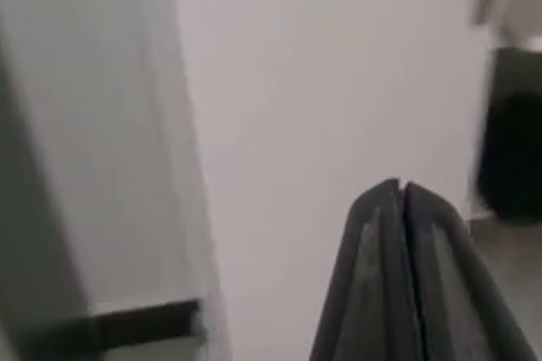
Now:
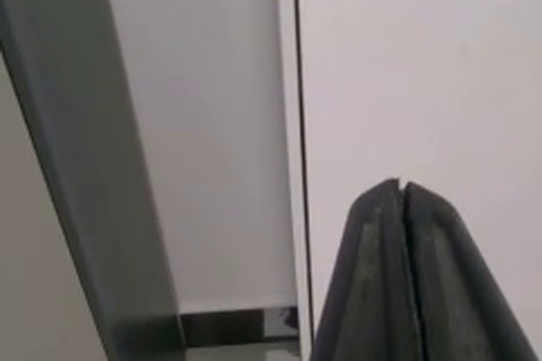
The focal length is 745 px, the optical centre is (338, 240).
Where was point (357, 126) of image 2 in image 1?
[236, 106]
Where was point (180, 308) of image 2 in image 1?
[92, 310]
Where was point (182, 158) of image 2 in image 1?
[80, 157]
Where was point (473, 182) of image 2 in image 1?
[356, 154]
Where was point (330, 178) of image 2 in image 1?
[216, 159]
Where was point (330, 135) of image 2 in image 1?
[211, 116]
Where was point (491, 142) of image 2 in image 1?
[368, 113]
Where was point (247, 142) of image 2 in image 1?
[145, 137]
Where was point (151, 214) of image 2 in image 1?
[53, 216]
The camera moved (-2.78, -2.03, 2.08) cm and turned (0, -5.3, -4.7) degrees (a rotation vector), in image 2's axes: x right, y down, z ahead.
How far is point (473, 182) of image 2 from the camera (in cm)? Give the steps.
Same point in image 1: (356, 154)
Lens distortion: small
Corrected for the turn = (356, 154) rotated by (0, 5.3, 4.7) degrees = (432, 158)
Shift in x = 432 − 473 = -41 px
Pixels from centre = 432 − 338 = 94 px
Depth = (focal length × move right − pixels from centre × move ahead) / shift = (745 × (-2.78) − 94 × 2.08) / (-41) = (-2071.1 − 195.52) / (-41) = -2266.62 / (-41) = 55.3 cm
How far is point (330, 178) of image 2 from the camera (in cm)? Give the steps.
Same point in image 1: (216, 159)
Lens distortion: small
Corrected for the turn = (216, 159) rotated by (0, 5.3, 4.7) degrees = (293, 153)
Shift in x = 293 − 330 = -37 px
Pixels from centre = 293 − 338 = -45 px
Depth = (focal length × move right − pixels from centre × move ahead) / shift = (745 × (-2.78) − (-45) × 2.08) / (-37) = (-2071.1 − (-93.6)) / (-37) = -1977.5 / (-37) = 53.4 cm
